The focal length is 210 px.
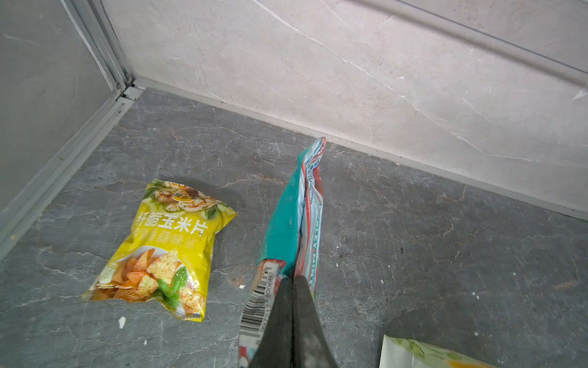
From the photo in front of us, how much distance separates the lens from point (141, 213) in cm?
24.9

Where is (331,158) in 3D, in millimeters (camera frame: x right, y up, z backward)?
(73, 31, -399)

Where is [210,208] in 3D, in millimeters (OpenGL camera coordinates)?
(-103, -37, -253)

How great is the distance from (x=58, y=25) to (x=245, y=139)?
30.1cm

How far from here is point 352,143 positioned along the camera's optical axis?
1.418 ft

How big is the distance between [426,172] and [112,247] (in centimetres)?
54.9

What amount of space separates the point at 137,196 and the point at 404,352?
1.269ft

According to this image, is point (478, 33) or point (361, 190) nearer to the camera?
point (478, 33)

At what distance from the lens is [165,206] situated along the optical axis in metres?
0.250

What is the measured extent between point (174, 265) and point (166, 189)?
101 mm

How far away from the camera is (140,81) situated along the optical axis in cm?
41.7

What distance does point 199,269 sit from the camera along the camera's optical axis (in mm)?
223

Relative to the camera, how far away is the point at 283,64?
34.7 cm

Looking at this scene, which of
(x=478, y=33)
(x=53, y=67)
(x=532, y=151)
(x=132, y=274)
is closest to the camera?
(x=132, y=274)

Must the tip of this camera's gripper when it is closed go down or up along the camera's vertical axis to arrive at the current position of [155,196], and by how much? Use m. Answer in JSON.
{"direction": "up", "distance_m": 0.026}

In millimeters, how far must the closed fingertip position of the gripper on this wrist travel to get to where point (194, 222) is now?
185

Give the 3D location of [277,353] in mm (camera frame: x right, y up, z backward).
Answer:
(-5, -46, -57)

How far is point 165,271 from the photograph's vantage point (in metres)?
0.215

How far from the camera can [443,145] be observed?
0.414 meters

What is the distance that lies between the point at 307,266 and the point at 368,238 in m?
0.269

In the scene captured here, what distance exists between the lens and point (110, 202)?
283 millimetres

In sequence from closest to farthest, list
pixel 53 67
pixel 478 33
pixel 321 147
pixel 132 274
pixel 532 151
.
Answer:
pixel 321 147 → pixel 132 274 → pixel 478 33 → pixel 53 67 → pixel 532 151

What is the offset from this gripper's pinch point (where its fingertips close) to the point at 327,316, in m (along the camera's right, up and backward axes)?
(0.044, -0.123, -0.175)

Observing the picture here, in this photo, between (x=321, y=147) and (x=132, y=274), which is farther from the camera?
(x=132, y=274)

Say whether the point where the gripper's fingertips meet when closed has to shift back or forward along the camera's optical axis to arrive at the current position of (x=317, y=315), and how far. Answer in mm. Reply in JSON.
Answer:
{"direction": "back", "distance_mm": 23}

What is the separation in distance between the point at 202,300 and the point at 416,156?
1.515ft

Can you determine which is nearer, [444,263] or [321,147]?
[321,147]
